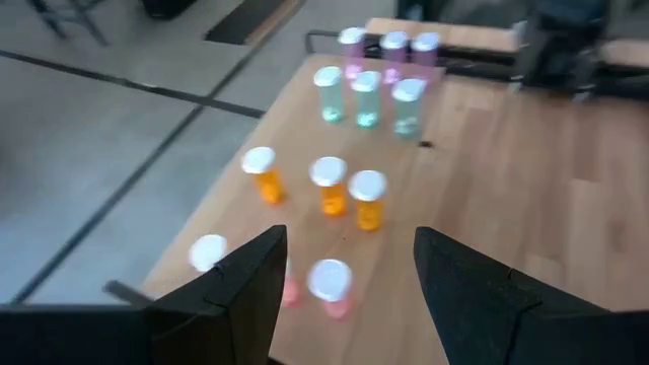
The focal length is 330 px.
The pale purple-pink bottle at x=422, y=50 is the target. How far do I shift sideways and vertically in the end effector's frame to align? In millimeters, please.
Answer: 115mm to the right, 76mm up.
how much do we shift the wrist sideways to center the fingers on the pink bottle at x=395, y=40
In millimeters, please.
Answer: 71mm to the right.
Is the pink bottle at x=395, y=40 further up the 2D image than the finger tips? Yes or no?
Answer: Yes.
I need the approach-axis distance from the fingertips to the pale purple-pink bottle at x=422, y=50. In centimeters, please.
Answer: 37cm.
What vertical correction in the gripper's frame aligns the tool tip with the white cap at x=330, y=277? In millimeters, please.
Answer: 79mm down.
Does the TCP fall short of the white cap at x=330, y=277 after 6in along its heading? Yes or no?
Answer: No.
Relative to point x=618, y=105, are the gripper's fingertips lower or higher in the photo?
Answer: Lower.
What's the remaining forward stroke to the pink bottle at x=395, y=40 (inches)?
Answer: 13in.
